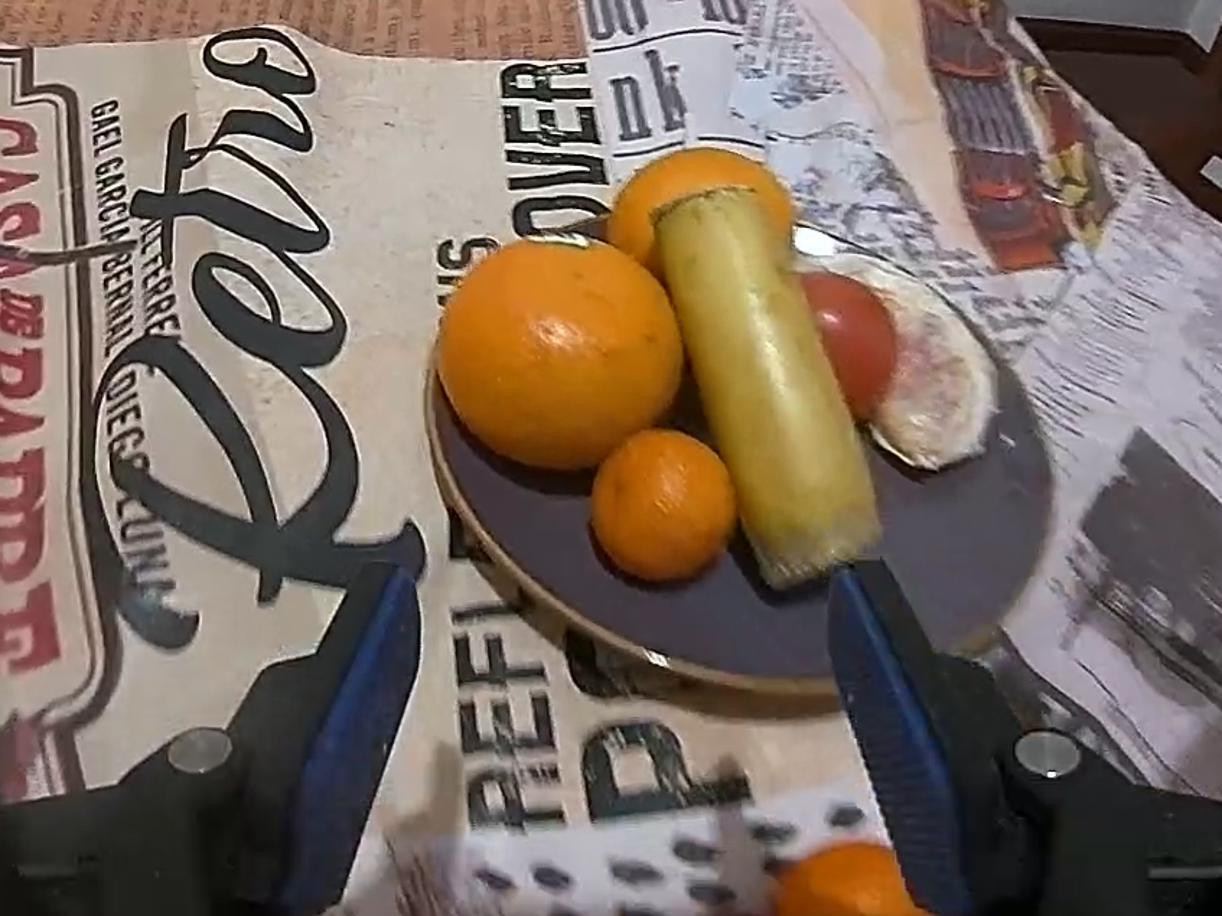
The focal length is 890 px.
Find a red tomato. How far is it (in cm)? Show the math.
Location: (851, 331)
Edges: (835, 272), (883, 399)
Span in pixels = √((883 − 835)² + (399 − 272)²) = 136 px
Real span ≈ 4.2 cm
Depth = focal length × real span / span in pixels = 890 × 4.2 / 136 = 27.5 cm
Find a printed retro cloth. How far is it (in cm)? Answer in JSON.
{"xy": [166, 345], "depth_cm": 25.6}
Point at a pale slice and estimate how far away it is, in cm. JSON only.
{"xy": [938, 388], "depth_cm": 27.4}
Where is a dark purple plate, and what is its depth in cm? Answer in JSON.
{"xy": [974, 535], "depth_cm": 24.7}
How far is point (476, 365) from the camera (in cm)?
22.4
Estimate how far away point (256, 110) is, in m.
0.331
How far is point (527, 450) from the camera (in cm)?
22.8
